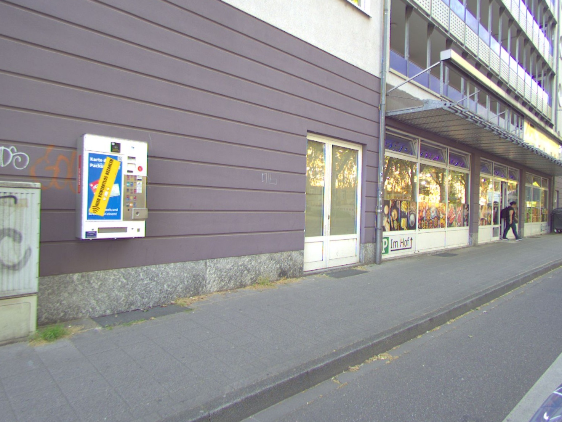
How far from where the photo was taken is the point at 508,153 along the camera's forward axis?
16116 mm

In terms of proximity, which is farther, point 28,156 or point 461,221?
point 461,221

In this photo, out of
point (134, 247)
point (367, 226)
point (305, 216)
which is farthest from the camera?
point (367, 226)

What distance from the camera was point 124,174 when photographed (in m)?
3.92

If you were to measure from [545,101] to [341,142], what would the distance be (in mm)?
18414

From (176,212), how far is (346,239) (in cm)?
401

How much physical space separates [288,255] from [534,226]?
58.7 feet

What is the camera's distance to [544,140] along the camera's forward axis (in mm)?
14013

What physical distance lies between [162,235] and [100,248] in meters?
0.77

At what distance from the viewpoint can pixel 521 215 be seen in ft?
57.3

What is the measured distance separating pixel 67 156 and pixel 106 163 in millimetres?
404

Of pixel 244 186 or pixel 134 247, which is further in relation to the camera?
pixel 244 186

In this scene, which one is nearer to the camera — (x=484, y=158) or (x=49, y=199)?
(x=49, y=199)

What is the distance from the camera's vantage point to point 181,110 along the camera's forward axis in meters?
4.74

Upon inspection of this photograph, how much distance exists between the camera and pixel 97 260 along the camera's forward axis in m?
4.03

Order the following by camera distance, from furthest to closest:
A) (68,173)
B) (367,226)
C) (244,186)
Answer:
(367,226), (244,186), (68,173)

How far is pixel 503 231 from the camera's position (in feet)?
50.7

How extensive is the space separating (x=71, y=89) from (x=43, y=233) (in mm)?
1446

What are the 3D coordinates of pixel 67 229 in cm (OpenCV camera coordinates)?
(-222, 19, 382)

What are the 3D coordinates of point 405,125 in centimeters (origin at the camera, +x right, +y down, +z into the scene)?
(294, -195, 912)

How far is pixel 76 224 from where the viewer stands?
12.7ft

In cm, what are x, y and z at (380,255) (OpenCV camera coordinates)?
(212, 91, 823)

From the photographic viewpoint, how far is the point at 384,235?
8539 millimetres
